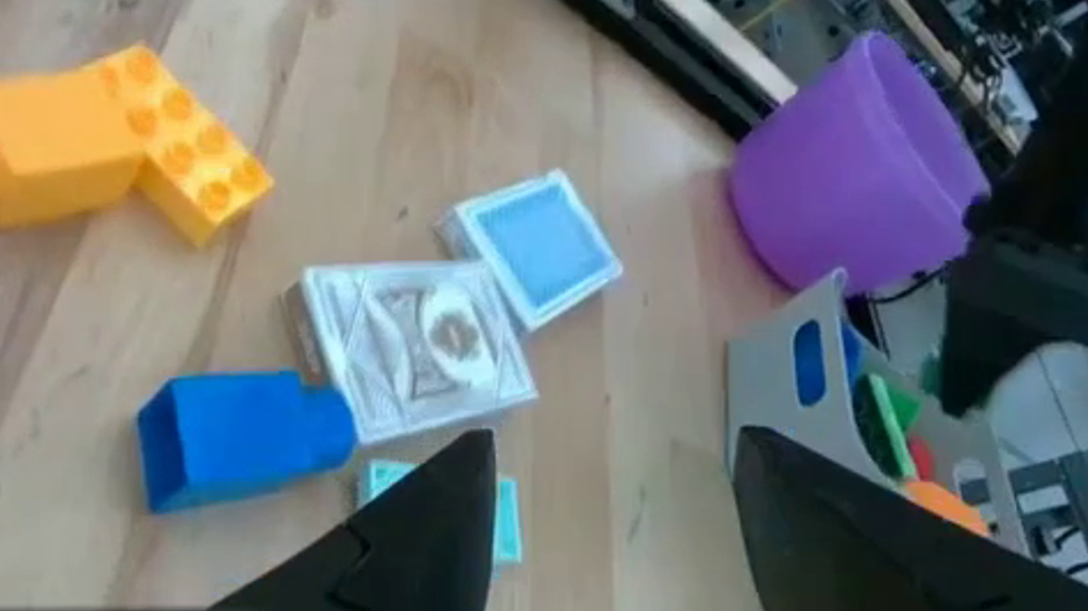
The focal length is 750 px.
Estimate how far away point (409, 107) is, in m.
0.364
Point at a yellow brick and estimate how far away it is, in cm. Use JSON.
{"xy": [79, 141], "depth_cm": 21.3}
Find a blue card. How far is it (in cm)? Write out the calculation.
Location: (538, 250)
Edges: (495, 193), (569, 307)
Apparent span = √((569 − 495)² + (307 − 193)²) = 136 px
Real span ≈ 6.4 cm
Distance = focal length × real span / apparent span = 750 × 6.4 / 136 = 35.3 cm
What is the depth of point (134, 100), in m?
0.242
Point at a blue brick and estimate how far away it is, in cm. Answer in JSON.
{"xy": [243, 430], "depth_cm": 21.1}
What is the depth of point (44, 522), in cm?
19.6
